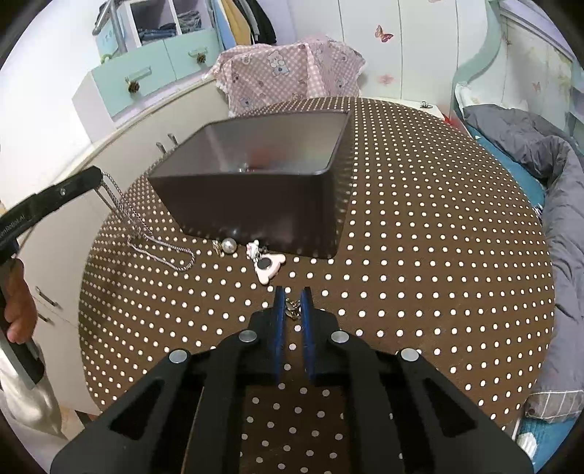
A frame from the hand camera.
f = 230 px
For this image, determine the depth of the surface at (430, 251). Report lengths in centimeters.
It's about 13.9cm away.
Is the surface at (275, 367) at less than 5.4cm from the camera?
nope
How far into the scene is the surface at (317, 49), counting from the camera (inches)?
It's roughly 28.2in from the lens.
